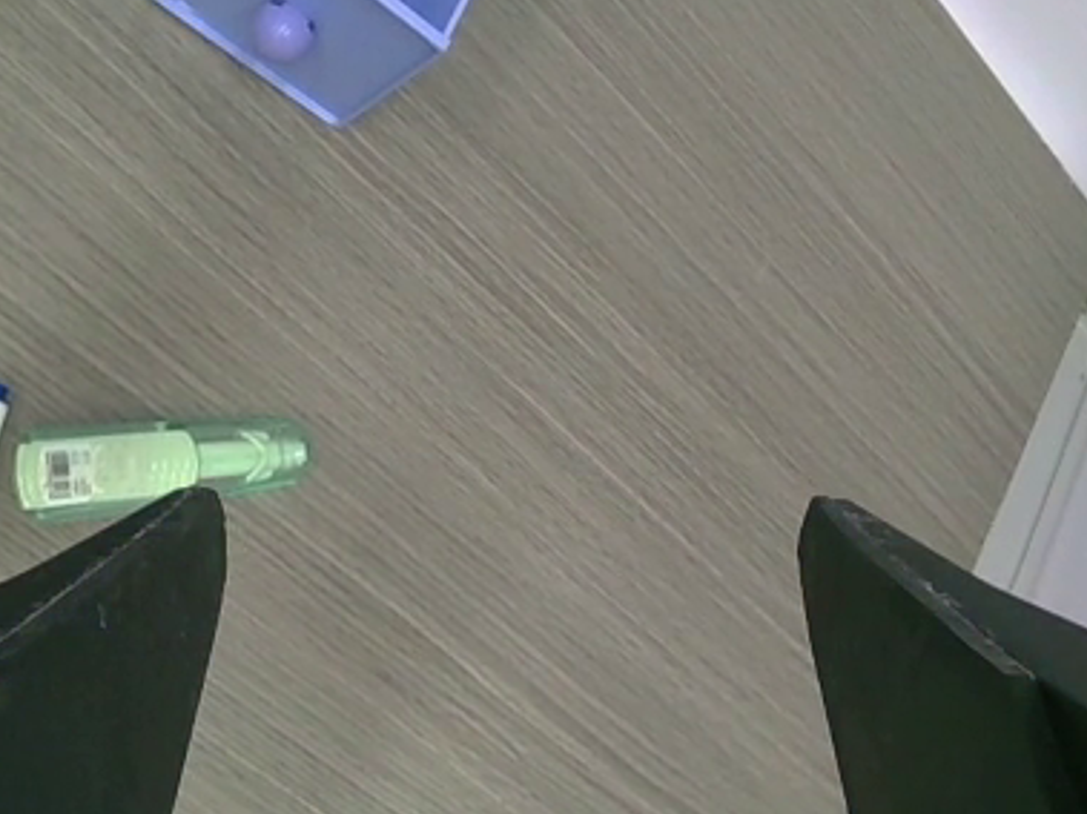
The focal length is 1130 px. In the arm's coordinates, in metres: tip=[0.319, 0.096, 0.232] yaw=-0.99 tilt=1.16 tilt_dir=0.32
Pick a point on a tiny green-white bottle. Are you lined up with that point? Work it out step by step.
Tiny green-white bottle: pixel (96, 471)
Where the gripper would land if lowered straight down: (142, 573)
Error right in the image ≈ -0.018 m
Error up in the image ≈ 0.027 m
Image right, in the arm's axes = (cos(yaw), sin(yaw)) = (cos(-0.99), sin(-0.99)) = (0.549, -0.836)
Image up, in the arm's axes = (-sin(yaw), cos(yaw)) = (0.836, 0.549)
Move = error right · image right + error up · image up = -0.018 · (0.549, -0.836) + 0.027 · (0.836, 0.549) = (0.013, 0.030) m
Target = tip + move = (0.319, 0.096) + (0.013, 0.030) = (0.332, 0.126) m
Distance to move = √(0.013² + 0.030²) = 0.033 m
Lined up (within 0.02 m)? 0.033 ≥ 0.02, so no
